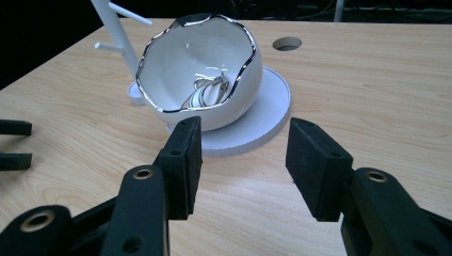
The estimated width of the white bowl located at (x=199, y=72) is 124mm.
